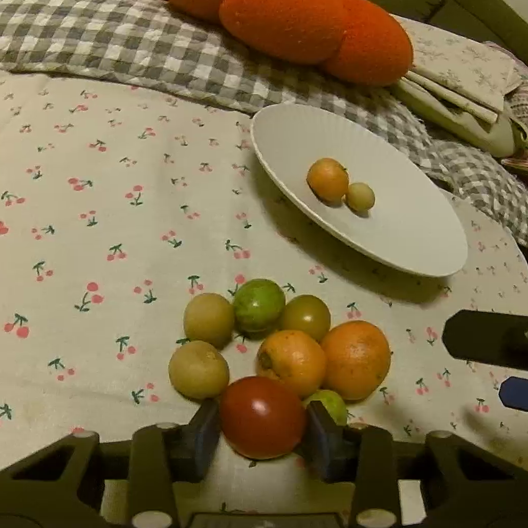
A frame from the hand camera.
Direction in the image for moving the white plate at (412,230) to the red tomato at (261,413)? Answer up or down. Down.
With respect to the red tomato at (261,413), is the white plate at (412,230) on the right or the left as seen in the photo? Right.
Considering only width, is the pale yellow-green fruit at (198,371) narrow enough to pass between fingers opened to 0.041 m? Yes.
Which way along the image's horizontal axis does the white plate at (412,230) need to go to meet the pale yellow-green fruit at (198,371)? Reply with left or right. Left.
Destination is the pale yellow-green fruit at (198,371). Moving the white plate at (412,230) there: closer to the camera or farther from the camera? Closer.
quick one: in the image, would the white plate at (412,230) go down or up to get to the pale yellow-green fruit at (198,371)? Down.
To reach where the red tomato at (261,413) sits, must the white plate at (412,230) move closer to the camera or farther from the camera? Closer.
